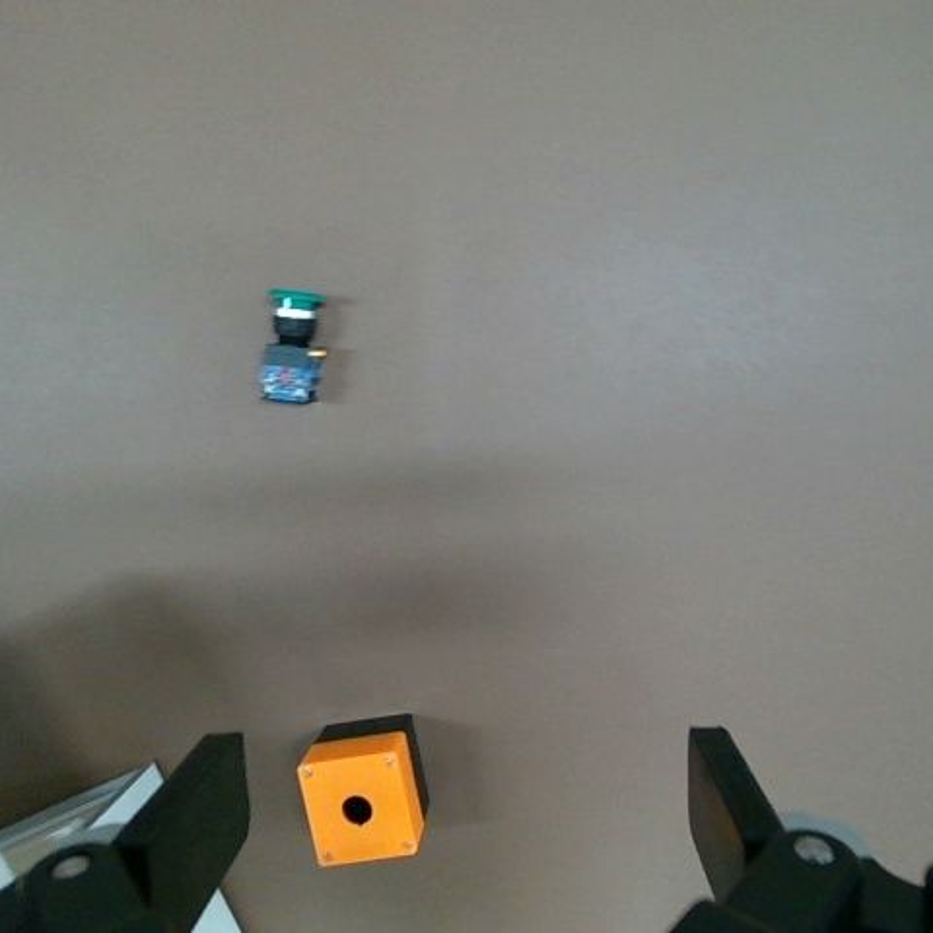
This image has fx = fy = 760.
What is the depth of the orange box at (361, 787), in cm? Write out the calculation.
Real span ≈ 9.6 cm
Edges: (352, 724), (373, 860)
Apparent span = √((373 − 352)² + (860 − 724)²) = 138 px
Depth = focal length × real span ÷ apparent span = 760 × 9.6 ÷ 138 = 52.9 cm
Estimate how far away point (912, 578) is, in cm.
55.1
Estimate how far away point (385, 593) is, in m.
0.572
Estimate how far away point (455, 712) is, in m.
0.581
